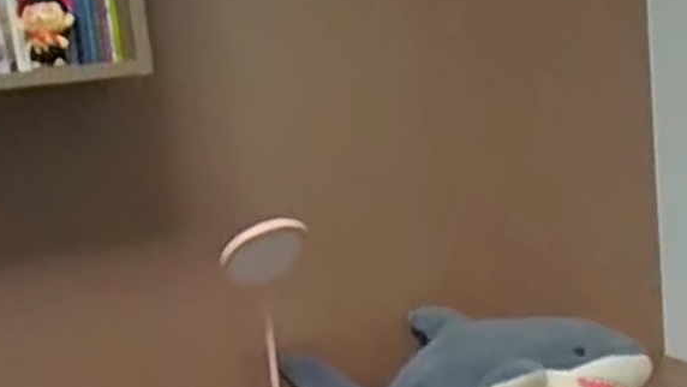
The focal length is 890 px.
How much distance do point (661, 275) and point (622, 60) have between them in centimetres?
45.6

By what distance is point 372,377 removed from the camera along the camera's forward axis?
150.5cm

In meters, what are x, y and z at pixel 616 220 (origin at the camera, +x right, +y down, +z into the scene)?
(0.553, 0.055, 1.812)

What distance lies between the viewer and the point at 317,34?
1382mm

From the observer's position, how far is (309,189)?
1.440m

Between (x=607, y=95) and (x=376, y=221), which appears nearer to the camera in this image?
(x=376, y=221)

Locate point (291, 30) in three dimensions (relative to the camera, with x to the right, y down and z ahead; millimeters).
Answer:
(-79, -244, 1343)

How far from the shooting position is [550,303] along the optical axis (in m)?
1.741

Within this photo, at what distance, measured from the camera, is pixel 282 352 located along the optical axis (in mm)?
1425

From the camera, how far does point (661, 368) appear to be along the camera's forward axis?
1757mm

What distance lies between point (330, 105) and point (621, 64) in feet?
2.304

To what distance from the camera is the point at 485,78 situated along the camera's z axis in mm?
1627

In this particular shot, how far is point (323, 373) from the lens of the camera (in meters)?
1.462

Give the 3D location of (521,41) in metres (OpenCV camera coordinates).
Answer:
(0.334, -0.284, 1.681)

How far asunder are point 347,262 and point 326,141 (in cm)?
20.7

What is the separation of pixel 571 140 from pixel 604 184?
0.127 m

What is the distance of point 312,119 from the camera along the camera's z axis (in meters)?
1.416

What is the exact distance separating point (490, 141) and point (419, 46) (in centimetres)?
23.5

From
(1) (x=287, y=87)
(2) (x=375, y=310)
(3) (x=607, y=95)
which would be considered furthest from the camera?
(3) (x=607, y=95)

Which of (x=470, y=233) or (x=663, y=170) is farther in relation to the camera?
(x=663, y=170)

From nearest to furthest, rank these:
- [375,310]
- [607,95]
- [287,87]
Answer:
[287,87]
[375,310]
[607,95]

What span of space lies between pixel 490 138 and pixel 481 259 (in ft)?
0.727
